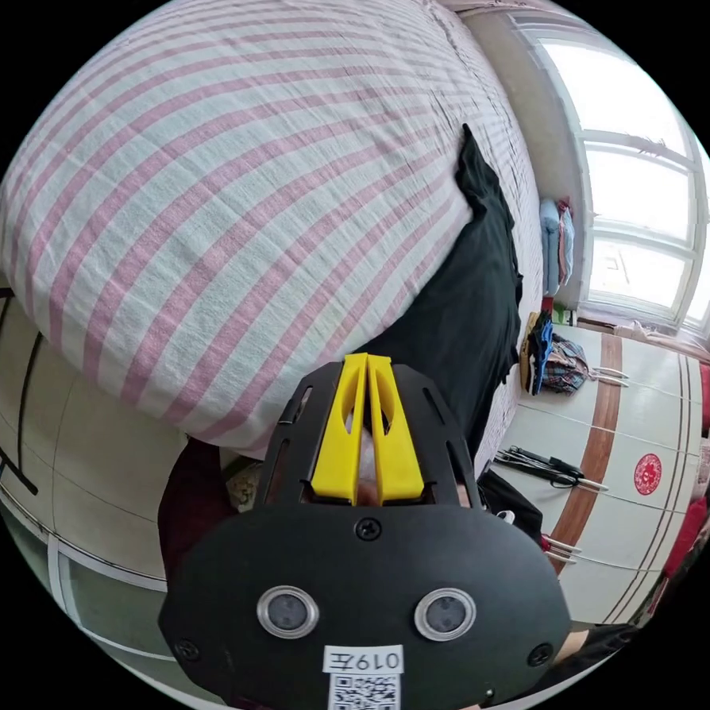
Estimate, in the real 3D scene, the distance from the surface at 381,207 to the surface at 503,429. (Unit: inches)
50.6in
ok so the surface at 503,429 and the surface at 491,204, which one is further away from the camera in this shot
the surface at 503,429
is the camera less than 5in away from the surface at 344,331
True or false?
false
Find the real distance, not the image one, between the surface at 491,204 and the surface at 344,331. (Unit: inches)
22.0in
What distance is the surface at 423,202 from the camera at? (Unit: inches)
10.6in
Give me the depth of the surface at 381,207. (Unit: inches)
9.0in
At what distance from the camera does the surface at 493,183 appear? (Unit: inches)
17.1in
